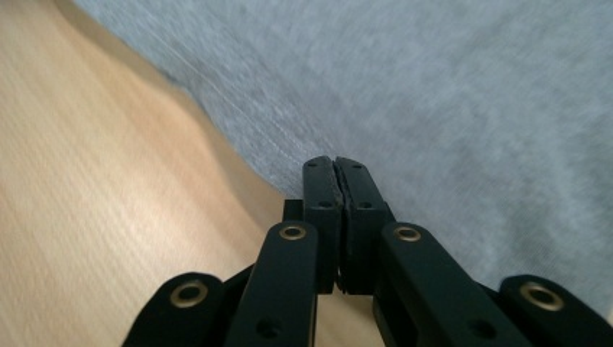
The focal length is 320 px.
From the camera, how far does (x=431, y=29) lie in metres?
0.170

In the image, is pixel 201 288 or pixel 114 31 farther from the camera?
pixel 114 31

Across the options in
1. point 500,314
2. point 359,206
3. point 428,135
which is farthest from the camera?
point 428,135

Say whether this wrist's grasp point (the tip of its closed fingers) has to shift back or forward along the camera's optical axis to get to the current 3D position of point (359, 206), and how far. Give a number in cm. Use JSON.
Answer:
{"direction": "back", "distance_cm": 3.1}

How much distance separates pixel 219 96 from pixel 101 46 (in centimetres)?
7.7

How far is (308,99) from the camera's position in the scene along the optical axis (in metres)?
0.151

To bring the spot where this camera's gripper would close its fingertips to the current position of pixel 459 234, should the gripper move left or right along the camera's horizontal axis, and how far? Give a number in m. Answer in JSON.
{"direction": "right", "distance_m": 0.048}

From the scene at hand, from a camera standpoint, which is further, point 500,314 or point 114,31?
point 114,31

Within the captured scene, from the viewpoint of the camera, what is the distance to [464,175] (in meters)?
0.136

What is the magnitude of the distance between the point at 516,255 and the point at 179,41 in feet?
0.578

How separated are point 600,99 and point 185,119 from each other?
8.05 inches

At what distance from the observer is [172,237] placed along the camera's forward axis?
13.2cm

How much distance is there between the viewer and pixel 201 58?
0.154 m

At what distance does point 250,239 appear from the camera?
0.431ft

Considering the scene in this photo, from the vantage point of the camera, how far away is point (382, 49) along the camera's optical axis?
0.165m

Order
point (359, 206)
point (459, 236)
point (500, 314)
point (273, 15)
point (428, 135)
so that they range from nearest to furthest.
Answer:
point (500, 314) → point (359, 206) → point (459, 236) → point (428, 135) → point (273, 15)

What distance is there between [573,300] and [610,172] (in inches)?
4.88

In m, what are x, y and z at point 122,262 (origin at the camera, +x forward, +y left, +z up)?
(0.128, 0.075, -0.037)

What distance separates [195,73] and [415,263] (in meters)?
0.134

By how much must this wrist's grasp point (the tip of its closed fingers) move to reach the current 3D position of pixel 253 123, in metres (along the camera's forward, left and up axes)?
(0.026, 0.032, 0.028)

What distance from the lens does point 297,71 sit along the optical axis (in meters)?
0.160

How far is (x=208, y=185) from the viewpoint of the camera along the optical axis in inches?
5.48

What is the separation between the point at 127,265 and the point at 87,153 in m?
0.057

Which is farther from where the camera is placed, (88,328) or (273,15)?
(273,15)

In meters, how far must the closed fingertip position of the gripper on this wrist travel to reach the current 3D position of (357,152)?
0.032

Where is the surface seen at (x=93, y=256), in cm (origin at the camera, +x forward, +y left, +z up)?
(12.9, 8.8, -3.4)

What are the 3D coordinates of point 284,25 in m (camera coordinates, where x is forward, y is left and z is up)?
(0.169, 0.012, 0.080)
